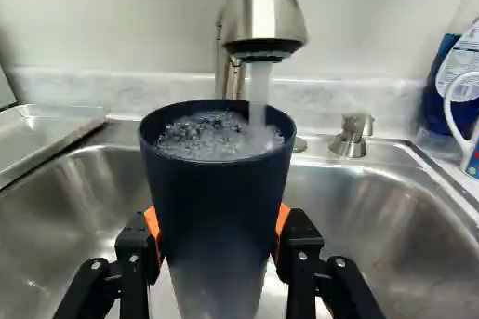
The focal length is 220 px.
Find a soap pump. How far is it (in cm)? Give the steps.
Pixel: (351, 136)
Opposite edges: (345, 156), (355, 114)
Apparent span = sqrt((355 - 345)^2 + (156 - 114)^2) = 43 px
Actual span ≈ 6.6 cm
Distance = focal length * actual span / apparent span = 220 * 6.6 / 43 = 33.8 cm
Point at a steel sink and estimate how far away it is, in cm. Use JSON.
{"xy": [375, 218], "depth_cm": 33.1}
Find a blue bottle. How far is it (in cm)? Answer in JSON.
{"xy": [468, 69], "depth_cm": 30.5}
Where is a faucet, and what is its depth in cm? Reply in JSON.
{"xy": [263, 15], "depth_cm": 12.1}
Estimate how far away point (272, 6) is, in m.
0.122
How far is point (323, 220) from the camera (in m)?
0.367
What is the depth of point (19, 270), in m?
0.311
